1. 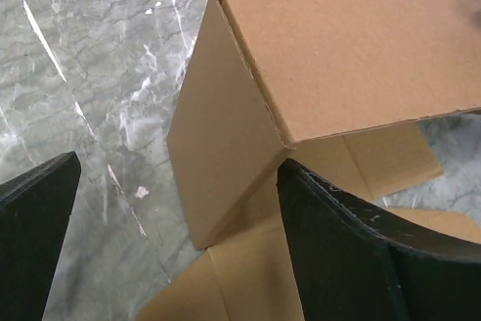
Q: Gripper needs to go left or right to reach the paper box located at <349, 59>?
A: right
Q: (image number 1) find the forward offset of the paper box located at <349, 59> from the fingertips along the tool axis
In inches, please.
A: 0.4
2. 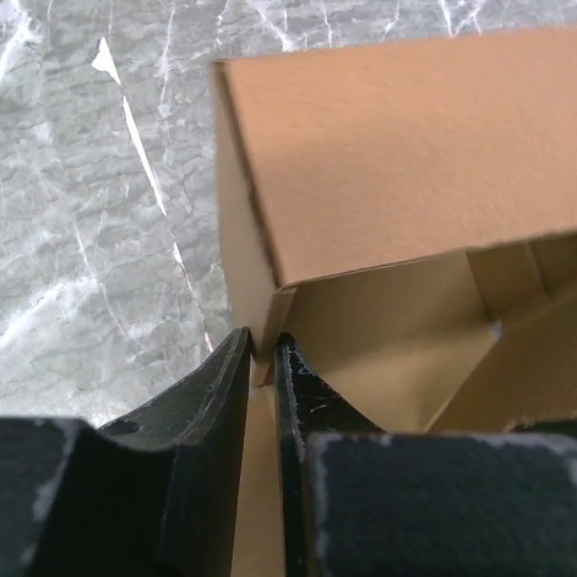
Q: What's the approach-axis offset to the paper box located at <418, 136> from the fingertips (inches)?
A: 0.4
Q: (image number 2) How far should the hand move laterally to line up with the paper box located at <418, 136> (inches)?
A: right: 1.4
